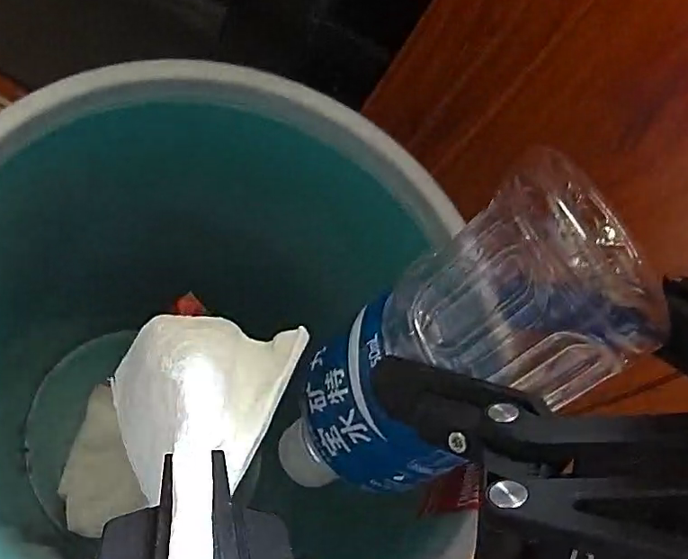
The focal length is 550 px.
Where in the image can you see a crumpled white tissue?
(203, 380)

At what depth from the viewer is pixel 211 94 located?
0.672ft

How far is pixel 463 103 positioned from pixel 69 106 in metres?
0.260

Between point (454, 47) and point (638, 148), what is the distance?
0.133 m

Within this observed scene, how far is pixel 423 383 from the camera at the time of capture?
143mm

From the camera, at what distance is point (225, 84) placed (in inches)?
8.09

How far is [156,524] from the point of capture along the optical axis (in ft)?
0.281

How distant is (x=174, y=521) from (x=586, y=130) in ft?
1.114

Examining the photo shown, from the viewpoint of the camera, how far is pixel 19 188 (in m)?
0.176

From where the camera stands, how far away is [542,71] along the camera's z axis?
311mm

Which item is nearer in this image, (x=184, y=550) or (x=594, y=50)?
(x=184, y=550)

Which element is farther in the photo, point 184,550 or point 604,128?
point 604,128

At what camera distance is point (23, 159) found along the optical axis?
0.555 feet

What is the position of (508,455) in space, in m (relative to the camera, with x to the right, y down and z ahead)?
(0.039, 0.038, 0.119)

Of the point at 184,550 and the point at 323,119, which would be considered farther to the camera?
the point at 323,119

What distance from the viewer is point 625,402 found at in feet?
1.577

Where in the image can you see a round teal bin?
[59, 218]

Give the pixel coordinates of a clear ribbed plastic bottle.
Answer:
[500, 326]

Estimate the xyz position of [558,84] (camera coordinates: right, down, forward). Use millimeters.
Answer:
(140, -120, 314)

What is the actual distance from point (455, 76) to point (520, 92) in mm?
43
